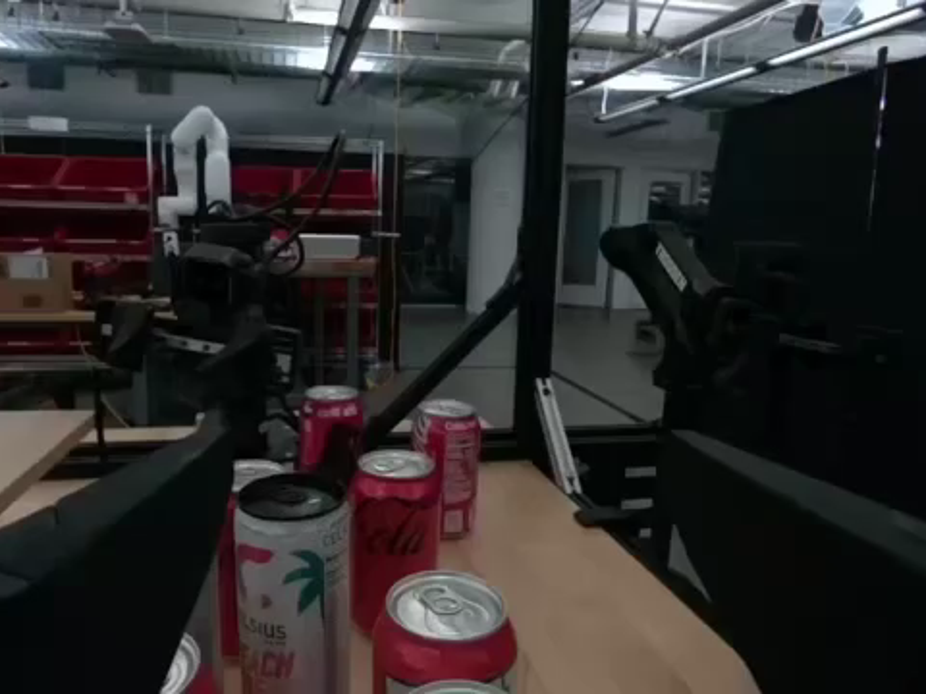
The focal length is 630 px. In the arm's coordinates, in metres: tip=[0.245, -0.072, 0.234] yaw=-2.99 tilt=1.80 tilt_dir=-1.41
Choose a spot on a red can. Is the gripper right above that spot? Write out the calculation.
Red can: at (396, 484)
Where the gripper would land: below the image
Gap right in the image ≈ -0.009 m
Gap up in the image ≈ 0.306 m
Image right, in the arm's axes = (cos(yaw), sin(yaw)) = (cos(-2.99), sin(-2.99)) = (-0.989, -0.151)
Image up, in the arm's axes = (-sin(yaw), cos(yaw)) = (0.151, -0.989)
Move = gap right × image right + gap up × image up = -0.009 × (-0.989, -0.151) + 0.306 × (0.151, -0.989) = (0.055, -0.301) m
New position = tip + move = (0.245, -0.072) + (0.055, -0.301) = (0.300, -0.373) m
Length of the move = √(0.055² + (-0.301)²) = 0.306 m
Lined up (within 0.02 m)? 0.306 ≥ 0.02, so no
